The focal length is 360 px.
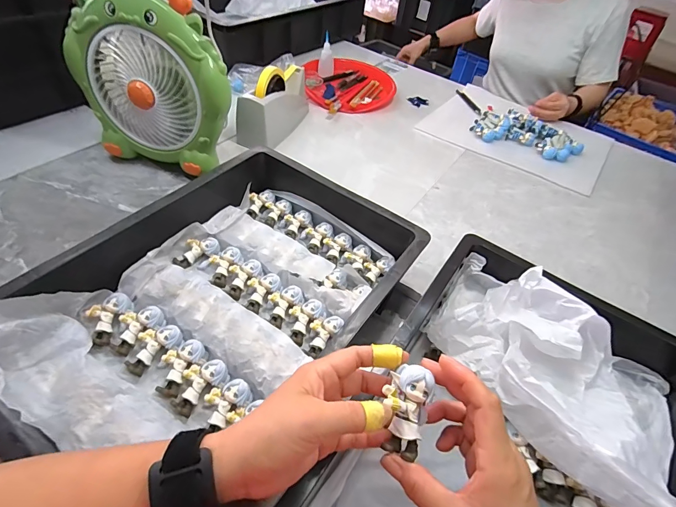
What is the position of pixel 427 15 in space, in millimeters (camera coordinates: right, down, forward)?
(518, -1380, 2100)

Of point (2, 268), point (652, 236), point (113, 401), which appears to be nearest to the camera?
point (113, 401)

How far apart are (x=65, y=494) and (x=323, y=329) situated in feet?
0.89

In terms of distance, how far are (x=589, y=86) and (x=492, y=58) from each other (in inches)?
11.70

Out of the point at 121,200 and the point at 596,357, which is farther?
the point at 121,200

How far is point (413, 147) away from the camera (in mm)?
786

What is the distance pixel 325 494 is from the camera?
1.046ft

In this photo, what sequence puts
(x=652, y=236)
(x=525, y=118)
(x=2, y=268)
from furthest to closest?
(x=525, y=118) > (x=652, y=236) > (x=2, y=268)

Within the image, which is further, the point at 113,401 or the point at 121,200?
the point at 121,200

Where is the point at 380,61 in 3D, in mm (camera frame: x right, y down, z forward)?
(123, -563, 1058)

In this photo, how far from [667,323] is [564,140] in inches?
17.29

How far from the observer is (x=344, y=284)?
49.7 cm

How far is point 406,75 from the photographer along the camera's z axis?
102.8 cm

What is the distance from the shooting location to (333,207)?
599 millimetres

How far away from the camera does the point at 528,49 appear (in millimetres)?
1056

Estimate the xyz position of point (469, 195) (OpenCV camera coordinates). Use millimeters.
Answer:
(253, -111, 695)

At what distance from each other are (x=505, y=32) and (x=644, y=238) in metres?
0.77

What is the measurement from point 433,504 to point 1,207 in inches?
28.70

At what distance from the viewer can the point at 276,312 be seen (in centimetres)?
44.8

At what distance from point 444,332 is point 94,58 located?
0.64m

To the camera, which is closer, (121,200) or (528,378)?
(528,378)

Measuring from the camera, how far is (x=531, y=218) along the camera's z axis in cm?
66.4

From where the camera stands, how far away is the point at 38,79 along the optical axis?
2.297 feet
